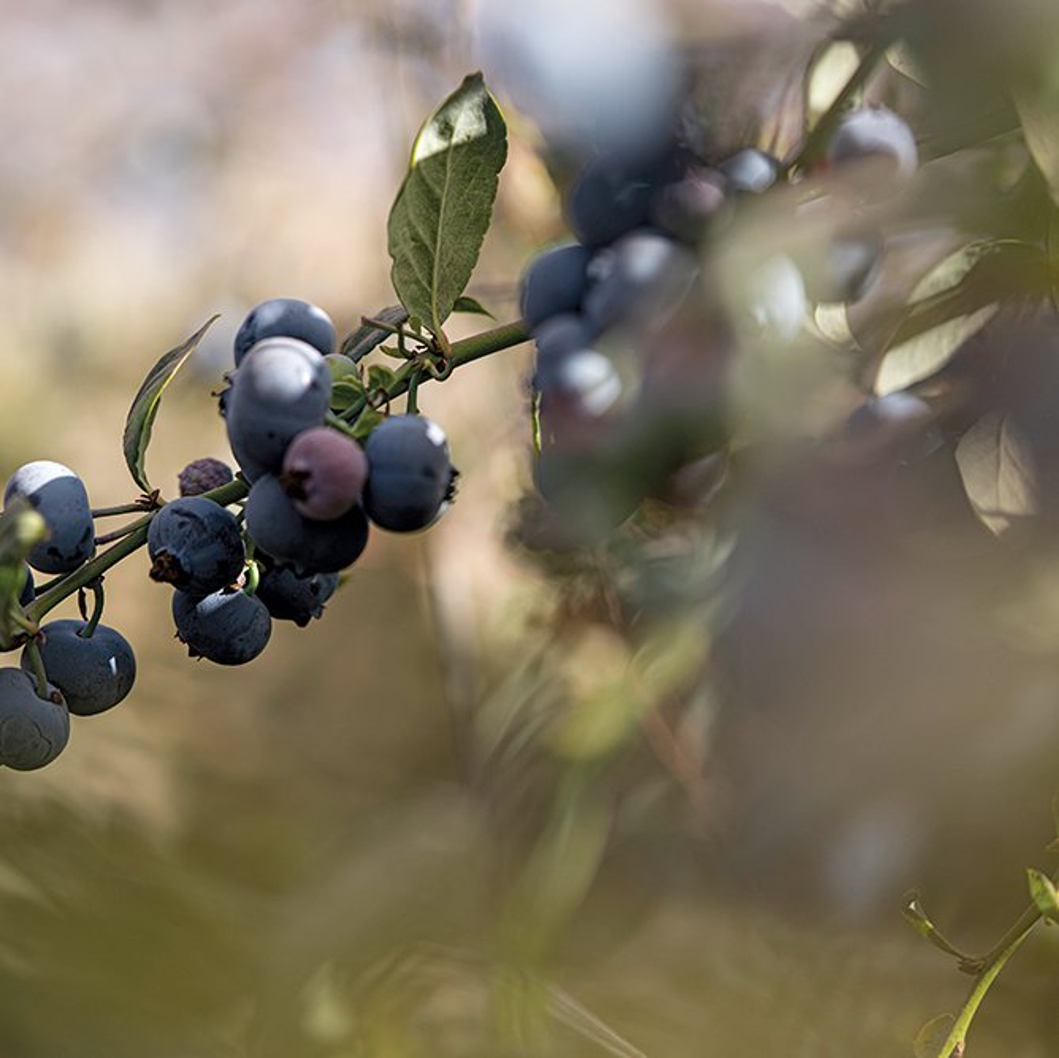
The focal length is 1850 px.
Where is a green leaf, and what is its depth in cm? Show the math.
Location: (447, 203)
Endpoints: (419, 318), (479, 73)
Span in pixels = √((479 - 419)² + (318 - 73)²) = 252 px
Actual span ≈ 3.4 cm
Distance from the camera = focal length × actual span / span in pixels = 1850 × 3.4 / 252 = 25.0 cm
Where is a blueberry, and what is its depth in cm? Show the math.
Location: (275, 402)
Endpoints: (243, 471), (302, 341)
Span in pixels = √((302 - 243)² + (471 - 341)²) = 143 px
Actual span ≈ 1.8 cm
Distance from the camera = focal length × actual span / span in pixels = 1850 × 1.8 / 143 = 23.3 cm
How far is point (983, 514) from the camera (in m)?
0.250
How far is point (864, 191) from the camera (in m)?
0.209
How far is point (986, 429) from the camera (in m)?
0.248
